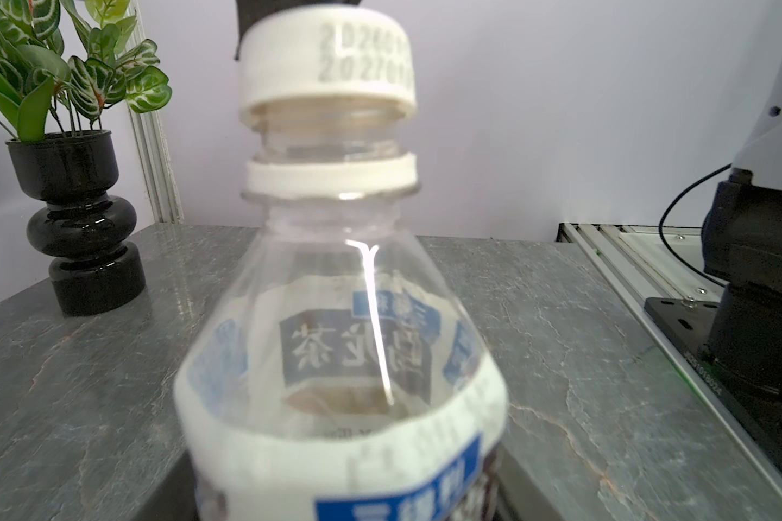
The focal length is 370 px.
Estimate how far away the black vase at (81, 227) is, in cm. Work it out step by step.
Real size ≈ 18.0 cm
Edges: (61, 134), (100, 312)
Size in pixels = sqrt((100 - 61)^2 + (312 - 134)^2) = 182 px
Depth = focal length * real size / size in pixels = 370 * 18.0 / 182 = 36.6 cm
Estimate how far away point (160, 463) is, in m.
0.237
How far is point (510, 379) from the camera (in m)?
0.287
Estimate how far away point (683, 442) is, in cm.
23.3
